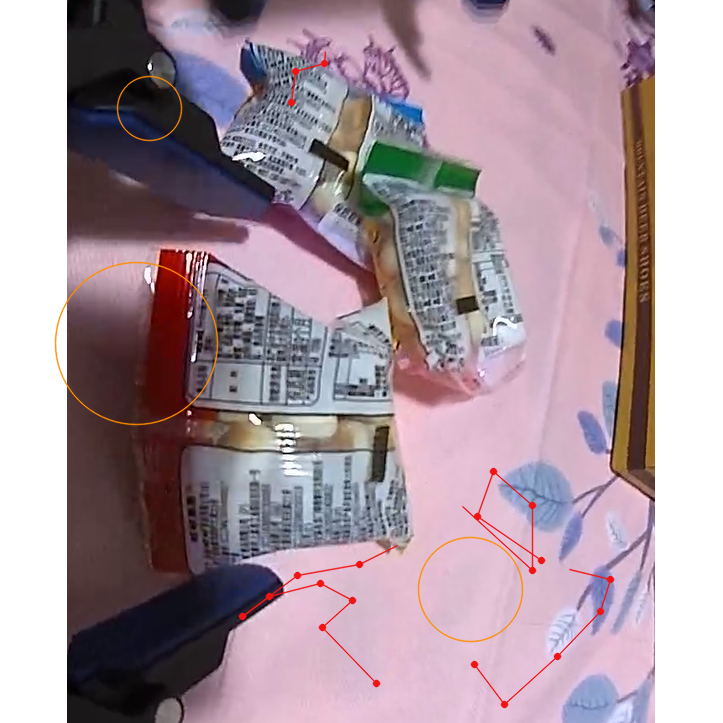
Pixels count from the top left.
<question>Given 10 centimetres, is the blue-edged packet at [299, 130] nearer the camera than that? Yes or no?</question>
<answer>no</answer>
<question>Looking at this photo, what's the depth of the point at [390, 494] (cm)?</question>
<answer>11.9</answer>
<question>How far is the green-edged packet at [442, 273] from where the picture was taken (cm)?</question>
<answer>14.5</answer>
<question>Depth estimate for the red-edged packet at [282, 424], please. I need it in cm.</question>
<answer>10.6</answer>
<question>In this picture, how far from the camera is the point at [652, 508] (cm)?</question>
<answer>23.5</answer>
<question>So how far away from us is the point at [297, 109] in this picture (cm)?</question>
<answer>13.7</answer>
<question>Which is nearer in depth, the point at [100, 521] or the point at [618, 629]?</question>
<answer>point at [100, 521]</answer>
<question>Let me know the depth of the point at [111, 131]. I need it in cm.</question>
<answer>7.1</answer>
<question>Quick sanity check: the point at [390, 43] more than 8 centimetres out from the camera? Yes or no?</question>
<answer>yes</answer>
